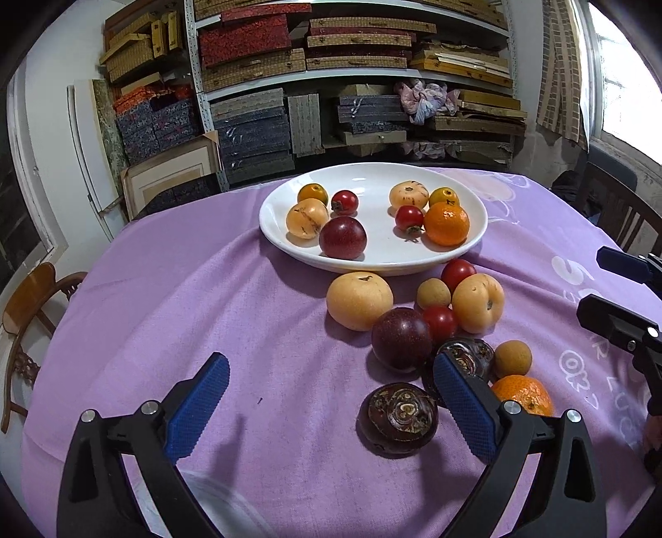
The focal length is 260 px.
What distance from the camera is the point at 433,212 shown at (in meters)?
0.226

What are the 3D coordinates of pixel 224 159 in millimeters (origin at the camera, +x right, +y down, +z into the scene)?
(-603, -683, 1212)

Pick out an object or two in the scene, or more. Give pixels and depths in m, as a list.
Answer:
- white plate (372, 174): 0.365 m
- orange mandarin (447, 222): 0.217 m
- yellow pear (359, 299): 0.161 m
- dark red plum (342, 237): 0.211 m

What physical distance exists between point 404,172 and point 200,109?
4.189 feet

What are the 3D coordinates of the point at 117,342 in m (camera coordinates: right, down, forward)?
(-0.226, 0.062, 0.191)

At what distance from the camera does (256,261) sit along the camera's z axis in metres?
0.264

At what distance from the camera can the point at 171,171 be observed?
42.46 inches

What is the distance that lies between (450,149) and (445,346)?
1473 mm

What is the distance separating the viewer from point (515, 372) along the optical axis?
0.125m

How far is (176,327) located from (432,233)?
25.6cm

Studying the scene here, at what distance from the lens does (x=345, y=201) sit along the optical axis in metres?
0.281

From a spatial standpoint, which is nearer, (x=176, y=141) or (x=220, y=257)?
(x=220, y=257)

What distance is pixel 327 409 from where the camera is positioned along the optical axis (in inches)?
5.63

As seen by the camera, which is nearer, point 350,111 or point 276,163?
point 350,111

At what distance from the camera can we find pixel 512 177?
1.418 feet

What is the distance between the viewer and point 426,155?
1.307 m

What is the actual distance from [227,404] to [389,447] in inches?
4.23

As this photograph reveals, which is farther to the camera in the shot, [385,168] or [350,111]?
[350,111]
